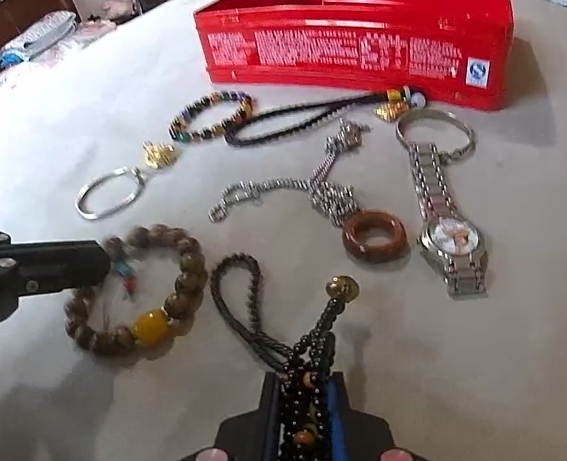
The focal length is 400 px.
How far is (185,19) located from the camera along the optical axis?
52.5cm

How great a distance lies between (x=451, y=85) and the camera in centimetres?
24.8

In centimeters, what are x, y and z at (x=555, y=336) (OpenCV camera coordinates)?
(11.3, 4.0, 13.2)

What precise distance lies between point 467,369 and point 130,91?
37.4cm

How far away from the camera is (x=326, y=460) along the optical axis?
0.309 ft

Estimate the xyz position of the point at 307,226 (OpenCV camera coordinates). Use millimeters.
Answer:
(11, -2, 193)

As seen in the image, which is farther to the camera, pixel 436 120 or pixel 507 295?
pixel 436 120

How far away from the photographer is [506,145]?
0.22m

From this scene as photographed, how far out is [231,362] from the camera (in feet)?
0.49

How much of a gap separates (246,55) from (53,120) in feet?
0.74

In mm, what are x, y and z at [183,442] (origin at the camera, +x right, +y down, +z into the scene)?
(-38, 77, 128)

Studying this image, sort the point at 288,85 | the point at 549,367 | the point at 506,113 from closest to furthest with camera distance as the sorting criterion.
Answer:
the point at 549,367, the point at 506,113, the point at 288,85

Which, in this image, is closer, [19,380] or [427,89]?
[19,380]

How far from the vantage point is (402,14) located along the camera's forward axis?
0.744 ft

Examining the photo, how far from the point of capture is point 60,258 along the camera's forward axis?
143mm

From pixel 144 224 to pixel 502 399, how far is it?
0.20m

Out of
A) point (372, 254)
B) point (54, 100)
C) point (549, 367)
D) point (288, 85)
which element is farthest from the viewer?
point (54, 100)

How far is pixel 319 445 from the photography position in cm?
9.5

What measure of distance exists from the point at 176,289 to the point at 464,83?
8.95 inches

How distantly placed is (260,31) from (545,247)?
0.24 metres

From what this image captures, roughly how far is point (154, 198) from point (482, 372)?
197 mm

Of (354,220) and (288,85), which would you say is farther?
(288,85)

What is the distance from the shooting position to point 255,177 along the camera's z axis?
226 mm
